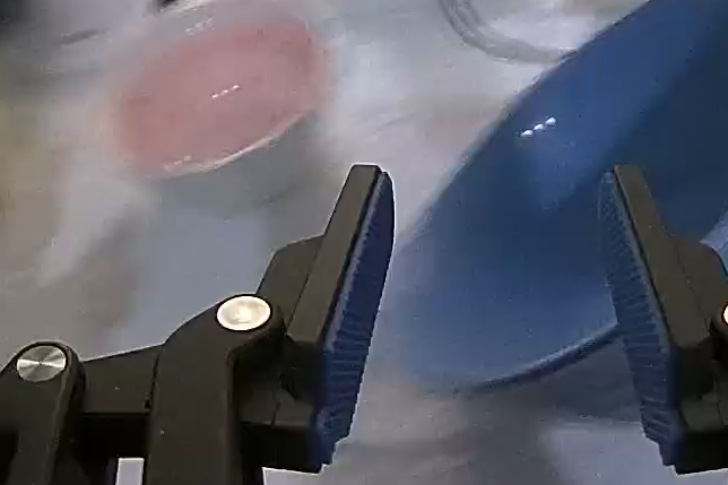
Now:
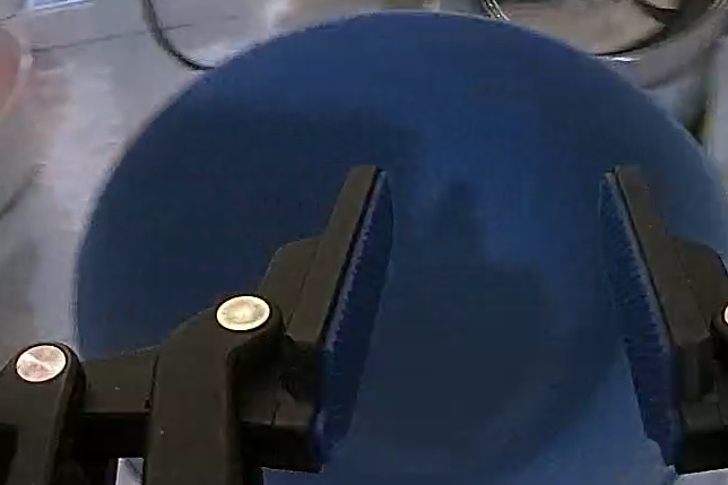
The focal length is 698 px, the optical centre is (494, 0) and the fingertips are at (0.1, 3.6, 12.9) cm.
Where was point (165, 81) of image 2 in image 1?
[451, 59]
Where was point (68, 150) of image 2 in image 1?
[353, 126]
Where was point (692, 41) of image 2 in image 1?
out of view
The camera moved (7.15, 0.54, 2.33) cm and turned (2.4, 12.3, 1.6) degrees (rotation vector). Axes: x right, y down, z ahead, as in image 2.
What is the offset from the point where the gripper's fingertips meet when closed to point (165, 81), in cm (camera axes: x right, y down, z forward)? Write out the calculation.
Same point in image 1: (451, 59)
Lens distortion: too large to triangulate
Depth by eye: about 33.4 cm
Right of the camera: about -17.2 cm
Down from the camera: about 4.3 cm
From the fingertips = (right, down, depth) - fingertips = (-17.2, 4.3, 33.4) - (0.1, 3.6, 12.9) = (-17.3, 0.7, 20.5) cm
Between the fingers? no
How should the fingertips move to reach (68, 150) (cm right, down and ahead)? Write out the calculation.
Same point in image 1: (353, 126)
Lens distortion: too large to triangulate
Depth by eye: about 28.9 cm
Right of the camera: about -20.8 cm
Down from the camera: about 7.3 cm
From the fingertips = (right, down, depth) - fingertips = (-20.8, 7.3, 28.9) - (0.1, 3.6, 12.9) = (-20.9, 3.7, 16.0) cm
Between the fingers? no
